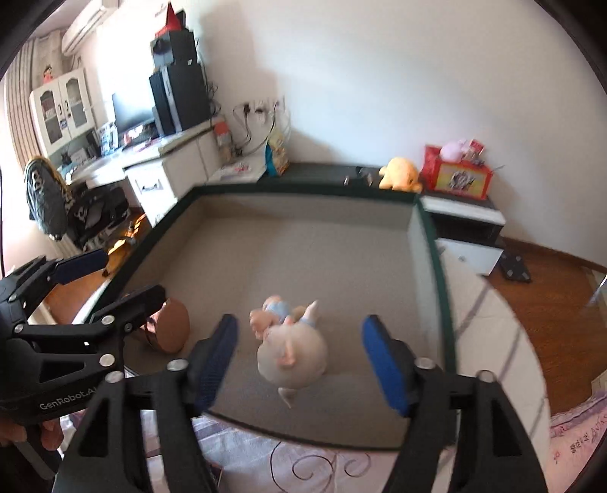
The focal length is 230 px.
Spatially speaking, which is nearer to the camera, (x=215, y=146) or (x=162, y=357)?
(x=162, y=357)

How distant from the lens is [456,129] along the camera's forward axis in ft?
2.749

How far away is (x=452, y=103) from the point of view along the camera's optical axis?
75.7cm

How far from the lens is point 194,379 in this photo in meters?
0.066

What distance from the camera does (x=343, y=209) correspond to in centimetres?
26.2

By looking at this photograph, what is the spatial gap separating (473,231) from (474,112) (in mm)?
617

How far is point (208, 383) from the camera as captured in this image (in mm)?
71

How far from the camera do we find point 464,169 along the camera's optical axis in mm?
798

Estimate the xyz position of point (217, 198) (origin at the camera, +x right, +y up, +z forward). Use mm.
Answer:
(-106, 80, 286)

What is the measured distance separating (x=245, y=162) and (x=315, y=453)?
4.115ft

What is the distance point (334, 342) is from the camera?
0.554 feet

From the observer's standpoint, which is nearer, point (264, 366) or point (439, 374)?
point (439, 374)

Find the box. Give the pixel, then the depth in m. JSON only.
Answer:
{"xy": [303, 247], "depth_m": 0.250}

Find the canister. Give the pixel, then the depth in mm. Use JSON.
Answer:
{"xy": [173, 325], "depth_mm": 163}

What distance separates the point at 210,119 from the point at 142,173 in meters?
0.474

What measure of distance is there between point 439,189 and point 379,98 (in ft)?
1.701

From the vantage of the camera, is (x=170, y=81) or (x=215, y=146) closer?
(x=170, y=81)

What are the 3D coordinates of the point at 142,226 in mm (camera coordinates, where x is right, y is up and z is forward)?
(-1391, 292, 1732)

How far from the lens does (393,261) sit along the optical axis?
0.729 feet
